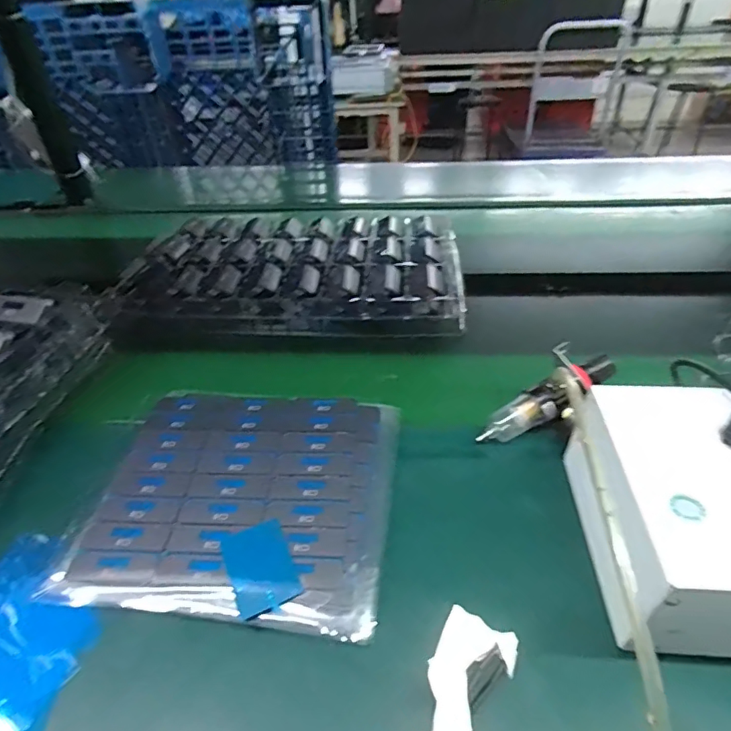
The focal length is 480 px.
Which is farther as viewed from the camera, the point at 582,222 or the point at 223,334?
the point at 582,222

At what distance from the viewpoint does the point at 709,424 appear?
0.371m

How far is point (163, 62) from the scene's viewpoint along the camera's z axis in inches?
55.65

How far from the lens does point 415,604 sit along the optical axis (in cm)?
37.1

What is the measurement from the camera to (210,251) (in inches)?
31.29

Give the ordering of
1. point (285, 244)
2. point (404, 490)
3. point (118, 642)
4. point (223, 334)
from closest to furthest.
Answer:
1. point (118, 642)
2. point (404, 490)
3. point (223, 334)
4. point (285, 244)

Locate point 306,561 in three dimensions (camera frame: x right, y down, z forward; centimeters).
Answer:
(-4.8, 15.7, 38.7)

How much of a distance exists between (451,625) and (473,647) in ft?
0.064

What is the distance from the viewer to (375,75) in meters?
2.536

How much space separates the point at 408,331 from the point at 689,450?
377 mm

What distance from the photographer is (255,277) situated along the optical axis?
704 mm

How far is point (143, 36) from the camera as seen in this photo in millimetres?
1268

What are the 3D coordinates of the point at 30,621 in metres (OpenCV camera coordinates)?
(-0.256, 0.195, 0.368)

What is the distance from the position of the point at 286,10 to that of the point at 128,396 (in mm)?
1112

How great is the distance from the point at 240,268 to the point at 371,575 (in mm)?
490

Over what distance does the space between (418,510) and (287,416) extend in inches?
6.60

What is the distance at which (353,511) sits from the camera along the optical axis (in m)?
0.418

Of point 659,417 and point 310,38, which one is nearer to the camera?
point 659,417

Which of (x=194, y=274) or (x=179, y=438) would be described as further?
(x=194, y=274)

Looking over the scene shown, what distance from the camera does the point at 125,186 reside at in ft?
4.093

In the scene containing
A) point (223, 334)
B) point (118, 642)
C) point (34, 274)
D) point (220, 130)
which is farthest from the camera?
point (220, 130)

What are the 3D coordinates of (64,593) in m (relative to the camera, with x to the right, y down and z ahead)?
(-0.236, 0.179, 0.378)

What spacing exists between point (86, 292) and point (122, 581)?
34.5 cm
